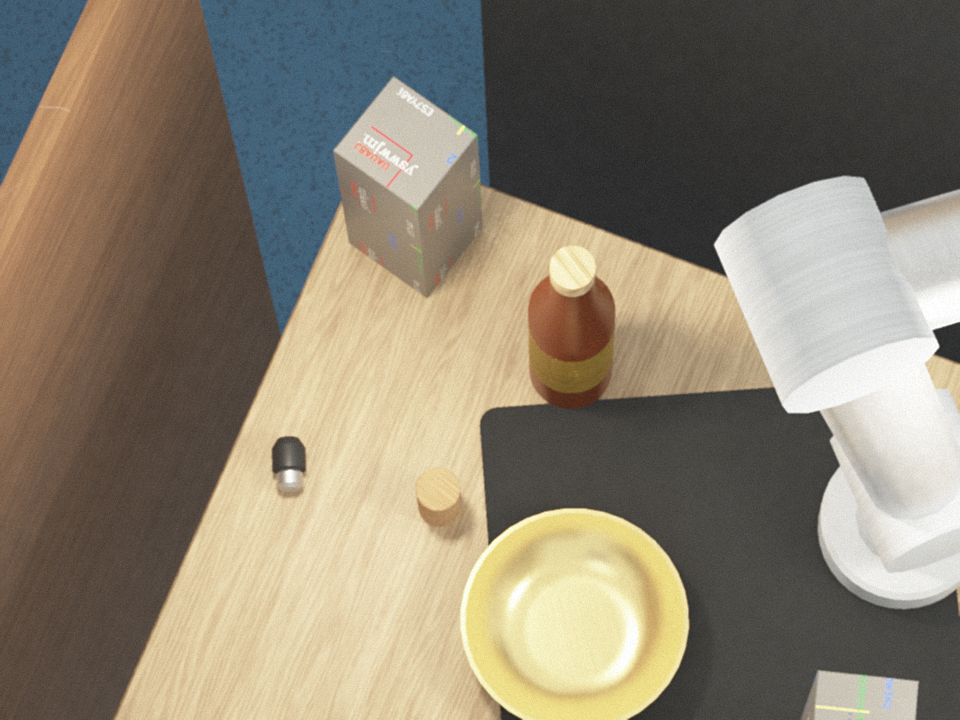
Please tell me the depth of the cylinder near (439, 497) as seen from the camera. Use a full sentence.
The range from the camera to the cylinder near (439, 497) is 2.49 meters.

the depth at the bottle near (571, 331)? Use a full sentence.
The bottle near (571, 331) appears at a camera distance of 2.41 meters.

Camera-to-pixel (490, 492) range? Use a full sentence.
Pixel (490, 492) appears at a camera distance of 2.54 meters.

